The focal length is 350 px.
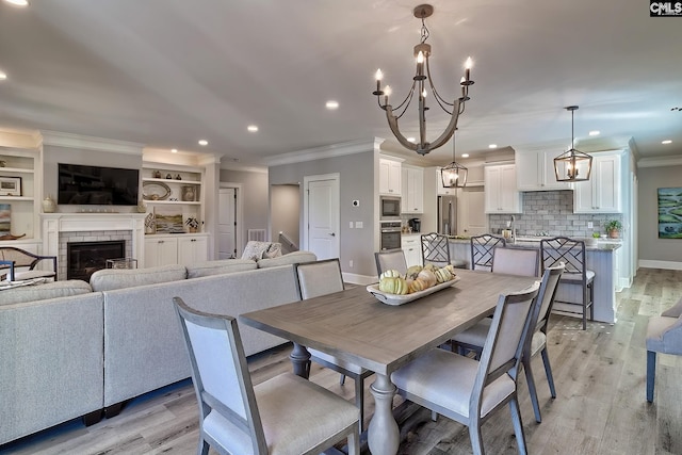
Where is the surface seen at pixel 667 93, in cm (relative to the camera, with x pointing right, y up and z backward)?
(342, 140, -364)

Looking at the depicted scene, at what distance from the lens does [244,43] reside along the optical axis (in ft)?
8.61

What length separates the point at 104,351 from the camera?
212cm

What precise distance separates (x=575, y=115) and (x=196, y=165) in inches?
277

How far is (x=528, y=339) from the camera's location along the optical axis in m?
1.90

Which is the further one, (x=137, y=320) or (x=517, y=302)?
(x=137, y=320)

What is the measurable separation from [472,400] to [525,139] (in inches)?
218

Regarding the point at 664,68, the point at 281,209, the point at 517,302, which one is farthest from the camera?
the point at 281,209

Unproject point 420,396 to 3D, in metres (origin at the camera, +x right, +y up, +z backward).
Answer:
(0.37, -0.79, -1.61)

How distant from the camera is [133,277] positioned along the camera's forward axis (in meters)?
2.33

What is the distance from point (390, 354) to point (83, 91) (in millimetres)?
4184

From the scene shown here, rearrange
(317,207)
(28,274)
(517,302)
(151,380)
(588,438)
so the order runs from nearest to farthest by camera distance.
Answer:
(517,302) < (588,438) < (151,380) < (28,274) < (317,207)

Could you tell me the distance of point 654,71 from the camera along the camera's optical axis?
3105mm

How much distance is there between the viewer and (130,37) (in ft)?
8.29

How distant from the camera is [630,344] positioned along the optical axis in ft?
11.1

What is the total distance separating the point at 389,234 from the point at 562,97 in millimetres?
3382

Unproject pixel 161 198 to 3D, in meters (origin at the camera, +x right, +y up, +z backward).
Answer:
(-3.81, 0.61, -7.38)

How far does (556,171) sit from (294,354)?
16.7 feet

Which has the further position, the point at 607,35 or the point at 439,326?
the point at 607,35

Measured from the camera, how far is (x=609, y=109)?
13.7 ft

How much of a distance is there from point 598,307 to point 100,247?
7457 millimetres

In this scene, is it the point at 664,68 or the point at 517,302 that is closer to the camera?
the point at 517,302

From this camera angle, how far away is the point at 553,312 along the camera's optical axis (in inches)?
175
